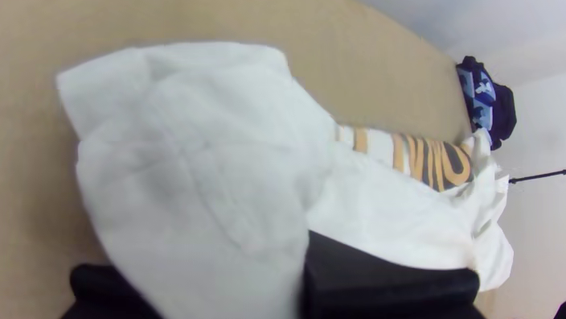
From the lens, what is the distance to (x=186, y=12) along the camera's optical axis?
0.493ft

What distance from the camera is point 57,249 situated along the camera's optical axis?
90 mm

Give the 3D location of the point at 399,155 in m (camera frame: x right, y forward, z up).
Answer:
(0.112, 0.248, 0.003)

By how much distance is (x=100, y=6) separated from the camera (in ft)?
0.379

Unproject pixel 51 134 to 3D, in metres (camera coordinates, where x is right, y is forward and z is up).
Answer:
(-0.108, 0.097, 0.012)

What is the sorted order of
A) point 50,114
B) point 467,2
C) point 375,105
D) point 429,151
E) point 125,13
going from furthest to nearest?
1. point 467,2
2. point 429,151
3. point 375,105
4. point 125,13
5. point 50,114

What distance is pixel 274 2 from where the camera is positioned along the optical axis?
7.80 inches

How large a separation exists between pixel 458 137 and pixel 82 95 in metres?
0.522

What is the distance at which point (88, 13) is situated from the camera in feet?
0.365

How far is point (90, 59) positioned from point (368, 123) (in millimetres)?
222

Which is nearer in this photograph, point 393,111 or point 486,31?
point 393,111

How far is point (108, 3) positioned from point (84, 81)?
0.056 m

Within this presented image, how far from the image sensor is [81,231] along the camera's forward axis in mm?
100

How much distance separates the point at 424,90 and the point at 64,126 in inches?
15.83

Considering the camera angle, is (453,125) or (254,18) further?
(453,125)

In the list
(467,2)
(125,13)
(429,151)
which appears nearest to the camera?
(125,13)

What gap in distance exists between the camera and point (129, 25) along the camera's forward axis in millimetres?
127

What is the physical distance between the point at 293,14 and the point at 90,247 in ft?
0.710

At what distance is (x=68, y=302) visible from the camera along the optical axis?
8.7cm

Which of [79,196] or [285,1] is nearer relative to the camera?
[79,196]

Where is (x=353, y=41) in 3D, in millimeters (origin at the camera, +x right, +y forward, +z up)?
(71, 255, 118)

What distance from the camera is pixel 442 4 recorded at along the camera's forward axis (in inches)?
19.05

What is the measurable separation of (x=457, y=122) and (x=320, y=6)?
0.363 m
